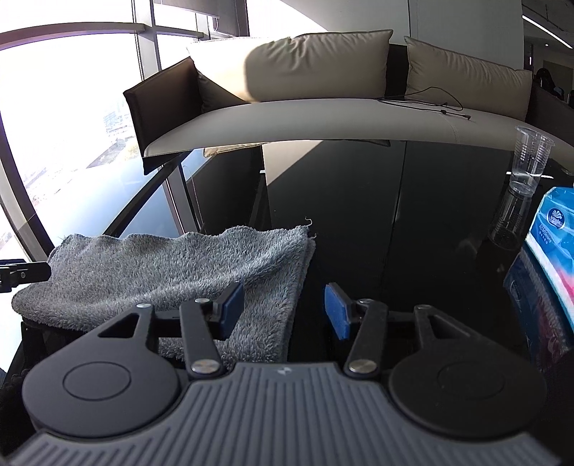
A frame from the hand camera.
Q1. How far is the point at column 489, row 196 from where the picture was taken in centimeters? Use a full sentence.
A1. From the viewpoint of this photo, the point at column 489, row 196 is 28.4 centimetres away.

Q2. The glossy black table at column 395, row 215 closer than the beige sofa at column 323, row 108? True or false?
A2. true

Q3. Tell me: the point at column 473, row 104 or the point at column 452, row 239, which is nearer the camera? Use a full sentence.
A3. The nearer to the camera, of the point at column 473, row 104 and the point at column 452, row 239, is the point at column 452, row 239.

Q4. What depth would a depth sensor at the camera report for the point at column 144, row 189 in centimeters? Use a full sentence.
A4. Relative to the camera, the point at column 144, row 189 sits at a depth of 36.7 centimetres.

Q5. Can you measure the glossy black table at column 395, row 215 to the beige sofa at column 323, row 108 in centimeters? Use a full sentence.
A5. The actual distance between the glossy black table at column 395, row 215 and the beige sofa at column 323, row 108 is close to 76.1 centimetres.

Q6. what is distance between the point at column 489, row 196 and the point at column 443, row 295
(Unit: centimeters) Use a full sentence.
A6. From the point at column 489, row 196 to the point at column 443, row 295 it is 21.2 centimetres.

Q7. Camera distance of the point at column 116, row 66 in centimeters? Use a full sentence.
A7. The distance from the camera to the point at column 116, row 66 is 134.5 centimetres.

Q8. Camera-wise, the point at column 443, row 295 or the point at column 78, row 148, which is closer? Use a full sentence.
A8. Of the point at column 443, row 295 and the point at column 78, row 148, nearest the camera position is the point at column 443, row 295.

